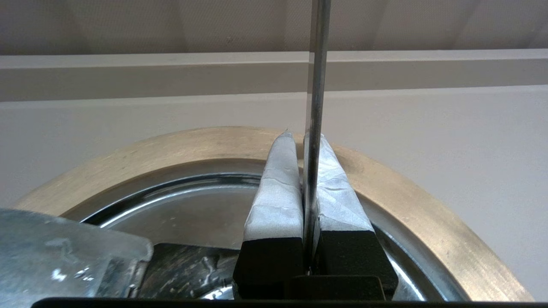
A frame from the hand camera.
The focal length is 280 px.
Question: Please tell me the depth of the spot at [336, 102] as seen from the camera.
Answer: approximately 238 millimeters

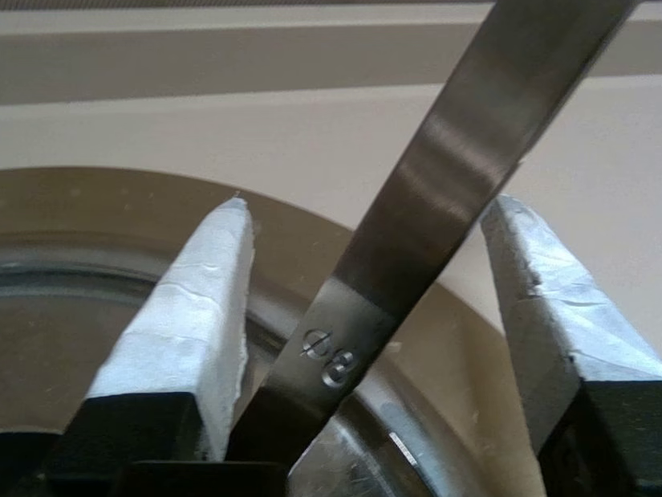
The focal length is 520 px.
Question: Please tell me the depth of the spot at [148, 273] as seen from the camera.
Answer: approximately 146 millimeters

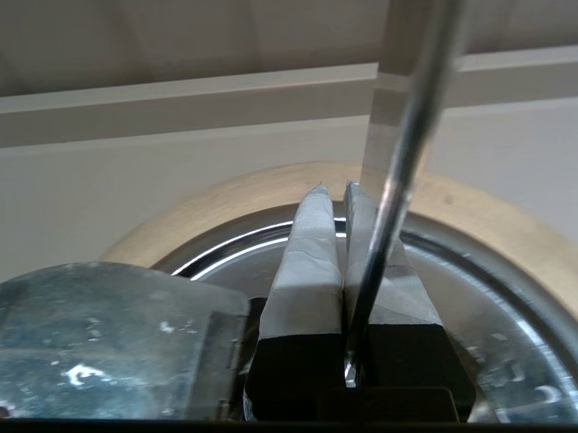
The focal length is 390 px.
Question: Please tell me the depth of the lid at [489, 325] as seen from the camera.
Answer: approximately 173 millimeters

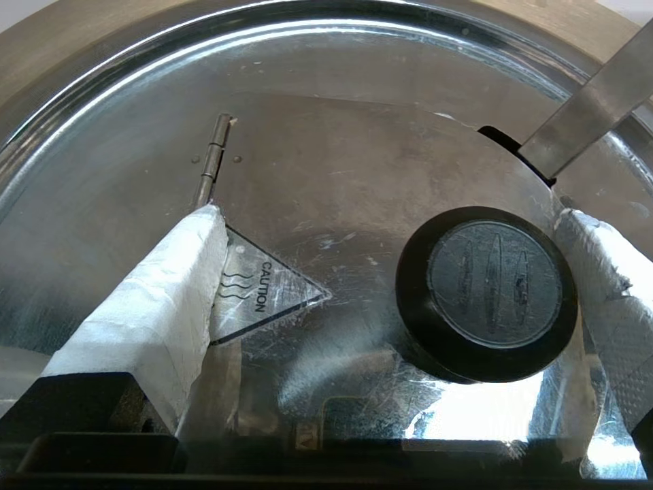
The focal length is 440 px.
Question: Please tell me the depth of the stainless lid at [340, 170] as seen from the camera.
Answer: approximately 110 millimeters

